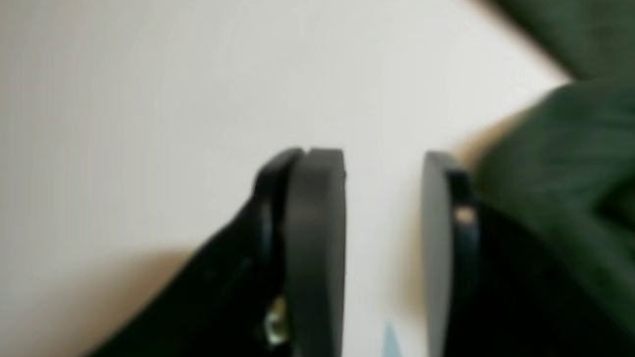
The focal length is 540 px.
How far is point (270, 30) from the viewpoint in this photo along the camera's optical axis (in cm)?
22.3

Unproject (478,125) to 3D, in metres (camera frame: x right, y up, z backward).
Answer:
(0.060, 0.020, -0.197)

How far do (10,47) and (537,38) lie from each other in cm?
21.8

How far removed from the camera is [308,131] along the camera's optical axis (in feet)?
0.685

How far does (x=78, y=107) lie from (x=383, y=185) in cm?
13.0

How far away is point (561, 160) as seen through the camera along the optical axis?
179mm

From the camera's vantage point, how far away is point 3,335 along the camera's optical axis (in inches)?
8.49

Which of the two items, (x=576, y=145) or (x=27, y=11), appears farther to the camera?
(x=27, y=11)

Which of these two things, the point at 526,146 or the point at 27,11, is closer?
the point at 526,146

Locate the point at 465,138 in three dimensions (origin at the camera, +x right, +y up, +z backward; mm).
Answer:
(55, 15, -196)

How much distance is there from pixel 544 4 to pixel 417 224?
97 millimetres

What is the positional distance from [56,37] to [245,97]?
0.090 m

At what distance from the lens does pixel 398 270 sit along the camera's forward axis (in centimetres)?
19.0

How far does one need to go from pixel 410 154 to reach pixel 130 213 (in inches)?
4.36

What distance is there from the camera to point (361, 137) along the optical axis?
0.204 m

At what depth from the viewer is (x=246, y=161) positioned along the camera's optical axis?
0.212 meters

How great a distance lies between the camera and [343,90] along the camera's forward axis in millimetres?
210

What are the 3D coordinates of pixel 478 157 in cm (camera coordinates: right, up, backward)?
(5.9, 0.8, -19.3)

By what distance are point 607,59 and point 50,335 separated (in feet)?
0.763

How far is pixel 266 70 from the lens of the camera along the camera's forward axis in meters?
0.219
